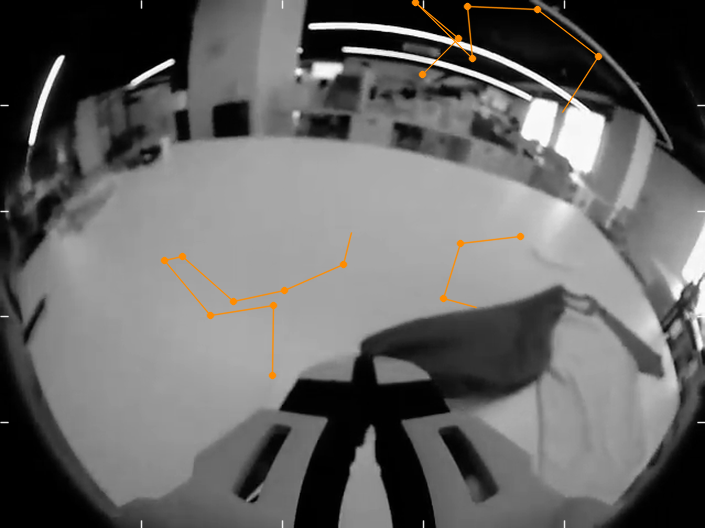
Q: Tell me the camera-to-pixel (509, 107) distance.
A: 11.6 ft.
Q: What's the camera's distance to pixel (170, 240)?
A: 1.0 ft.
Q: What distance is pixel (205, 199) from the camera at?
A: 1.4 ft.
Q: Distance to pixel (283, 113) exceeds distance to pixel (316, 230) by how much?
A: 6.6 ft.
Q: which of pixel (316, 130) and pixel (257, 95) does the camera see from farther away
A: Pixel (316, 130).
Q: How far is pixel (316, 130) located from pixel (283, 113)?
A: 4.7 ft.
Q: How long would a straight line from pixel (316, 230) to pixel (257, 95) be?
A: 7.7 ft.
